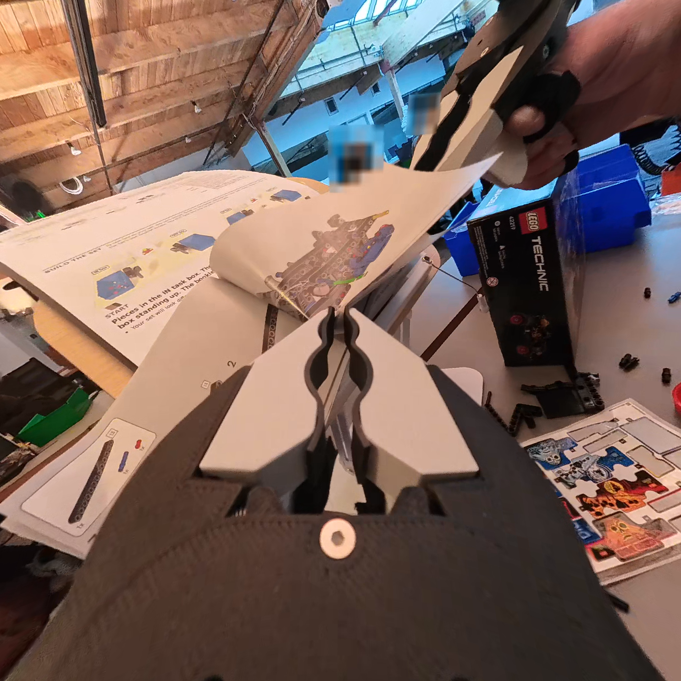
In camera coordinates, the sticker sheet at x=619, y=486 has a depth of 220mm.
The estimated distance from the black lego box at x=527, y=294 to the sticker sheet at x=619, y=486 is 181mm.
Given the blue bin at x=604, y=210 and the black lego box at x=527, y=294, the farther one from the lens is the blue bin.
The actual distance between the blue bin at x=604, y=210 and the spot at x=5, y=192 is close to 6192mm.
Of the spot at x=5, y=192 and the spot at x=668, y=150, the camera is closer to the spot at x=668, y=150.
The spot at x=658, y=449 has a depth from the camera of 225mm.
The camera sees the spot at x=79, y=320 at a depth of 200mm.
